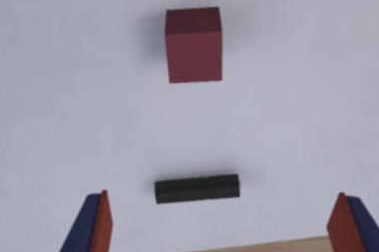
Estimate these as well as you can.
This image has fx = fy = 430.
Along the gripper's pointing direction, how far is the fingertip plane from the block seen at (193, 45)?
around 12.7 cm
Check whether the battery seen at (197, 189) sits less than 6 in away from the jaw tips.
no
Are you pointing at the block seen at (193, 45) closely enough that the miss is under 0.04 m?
yes
